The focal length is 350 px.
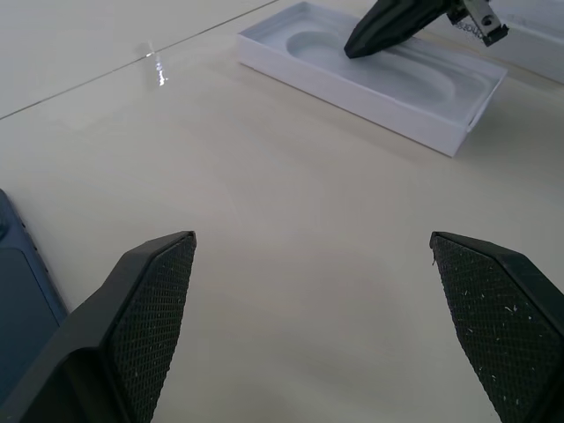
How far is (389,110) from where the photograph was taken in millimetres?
219

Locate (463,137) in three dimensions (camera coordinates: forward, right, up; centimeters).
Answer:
(20.2, 10.7, 4.4)

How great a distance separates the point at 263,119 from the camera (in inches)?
9.09

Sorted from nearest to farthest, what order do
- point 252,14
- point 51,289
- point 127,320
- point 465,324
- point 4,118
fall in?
point 127,320 → point 465,324 → point 51,289 → point 4,118 → point 252,14

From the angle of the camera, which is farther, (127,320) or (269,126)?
(269,126)

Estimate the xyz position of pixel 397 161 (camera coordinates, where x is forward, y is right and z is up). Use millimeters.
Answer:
(209, 70, 31)

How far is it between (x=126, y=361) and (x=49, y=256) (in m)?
0.128

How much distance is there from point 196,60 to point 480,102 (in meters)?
0.217

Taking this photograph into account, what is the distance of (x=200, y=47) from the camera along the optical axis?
0.293 meters

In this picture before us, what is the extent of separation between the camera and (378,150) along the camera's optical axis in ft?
0.707

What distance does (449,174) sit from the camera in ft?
0.669

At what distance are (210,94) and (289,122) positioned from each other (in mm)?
64

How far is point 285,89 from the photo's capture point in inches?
10.04

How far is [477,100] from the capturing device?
9.54 inches

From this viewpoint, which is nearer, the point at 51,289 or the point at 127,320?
the point at 127,320

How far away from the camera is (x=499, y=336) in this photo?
7.1cm

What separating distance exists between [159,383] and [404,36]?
0.265 m

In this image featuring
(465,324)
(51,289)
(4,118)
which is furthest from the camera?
(4,118)

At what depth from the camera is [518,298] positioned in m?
0.066

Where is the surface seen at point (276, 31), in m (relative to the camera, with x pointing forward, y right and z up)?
(0.294, -0.005, 0.155)

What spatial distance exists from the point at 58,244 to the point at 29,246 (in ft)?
0.038

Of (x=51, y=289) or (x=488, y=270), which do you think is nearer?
(x=488, y=270)

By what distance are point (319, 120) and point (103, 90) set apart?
0.157m
